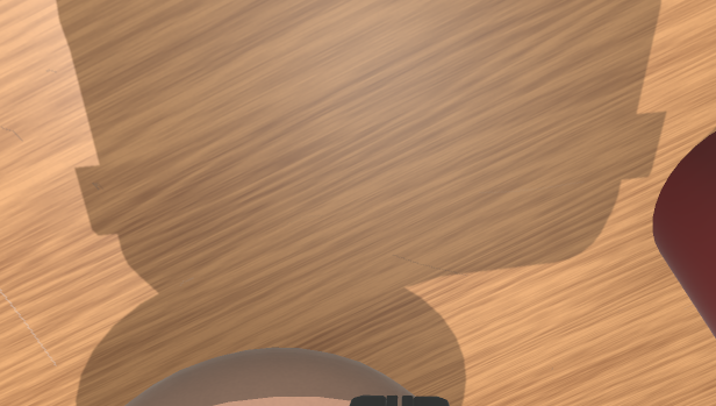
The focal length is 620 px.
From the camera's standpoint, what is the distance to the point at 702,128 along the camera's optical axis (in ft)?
0.483

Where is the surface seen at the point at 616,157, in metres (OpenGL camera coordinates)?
(0.063, 0.011, -0.149)

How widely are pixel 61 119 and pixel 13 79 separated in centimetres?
1.0

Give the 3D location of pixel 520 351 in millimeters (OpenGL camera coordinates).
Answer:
(48, -44, -181)

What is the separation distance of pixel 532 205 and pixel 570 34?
43mm

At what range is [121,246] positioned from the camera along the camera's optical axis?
0.146 metres

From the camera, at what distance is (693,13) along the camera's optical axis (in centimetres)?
13.1

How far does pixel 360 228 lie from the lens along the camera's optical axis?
0.151m

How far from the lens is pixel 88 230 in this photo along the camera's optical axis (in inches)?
5.61

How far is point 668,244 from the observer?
0.499 ft

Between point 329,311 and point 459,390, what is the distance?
0.173ft

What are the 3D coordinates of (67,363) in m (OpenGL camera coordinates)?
(-0.072, -0.040, -0.162)

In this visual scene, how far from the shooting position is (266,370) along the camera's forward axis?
132 millimetres

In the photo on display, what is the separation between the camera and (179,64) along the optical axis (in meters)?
0.125

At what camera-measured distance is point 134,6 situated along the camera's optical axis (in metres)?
0.119
